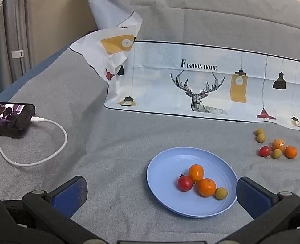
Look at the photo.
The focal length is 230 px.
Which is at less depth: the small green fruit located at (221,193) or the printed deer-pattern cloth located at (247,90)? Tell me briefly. Going with the small green fruit.
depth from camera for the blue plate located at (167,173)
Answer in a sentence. The camera is 48.4 centimetres from the blue plate located at (167,173).
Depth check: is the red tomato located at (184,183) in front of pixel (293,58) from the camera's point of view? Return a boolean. true
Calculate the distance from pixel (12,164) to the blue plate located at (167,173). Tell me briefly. About 31.5 centimetres, straight-line.
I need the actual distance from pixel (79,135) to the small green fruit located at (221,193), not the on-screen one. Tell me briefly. Somewhere around 31.8 centimetres.
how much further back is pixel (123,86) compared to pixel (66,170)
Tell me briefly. Around 38.1 centimetres, I think.
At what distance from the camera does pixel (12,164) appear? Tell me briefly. 27.2 centimetres from the camera.
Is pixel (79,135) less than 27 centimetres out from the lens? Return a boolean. false
